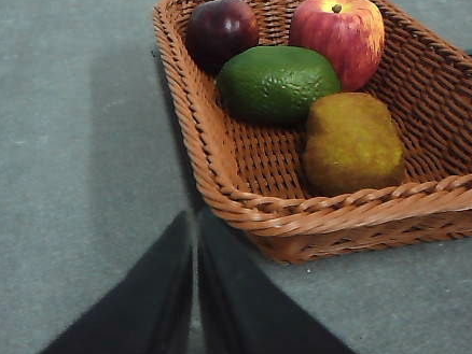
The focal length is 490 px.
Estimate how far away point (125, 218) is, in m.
0.292
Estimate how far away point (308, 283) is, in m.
0.250
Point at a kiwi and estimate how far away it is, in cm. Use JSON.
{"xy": [354, 142], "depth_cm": 26.0}
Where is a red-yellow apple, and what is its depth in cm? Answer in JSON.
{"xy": [339, 38], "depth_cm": 34.6}
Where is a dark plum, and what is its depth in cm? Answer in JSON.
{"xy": [221, 31], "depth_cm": 38.3}
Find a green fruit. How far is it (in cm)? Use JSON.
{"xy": [278, 83], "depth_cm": 31.7}
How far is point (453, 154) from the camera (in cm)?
30.6
